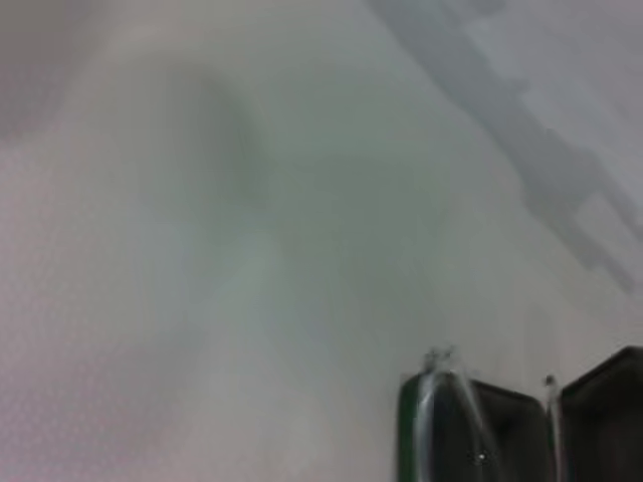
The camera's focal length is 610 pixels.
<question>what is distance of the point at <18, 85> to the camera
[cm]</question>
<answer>roughly 22.7 cm</answer>
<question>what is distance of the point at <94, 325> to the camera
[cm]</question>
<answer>roughly 20.4 cm</answer>
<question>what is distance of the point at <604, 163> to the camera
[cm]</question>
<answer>roughly 39.5 cm</answer>
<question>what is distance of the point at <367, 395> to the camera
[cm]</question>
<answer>roughly 24.2 cm</answer>
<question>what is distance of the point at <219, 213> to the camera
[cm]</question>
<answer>roughly 24.6 cm</answer>
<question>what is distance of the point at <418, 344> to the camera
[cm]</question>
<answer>roughly 26.5 cm</answer>
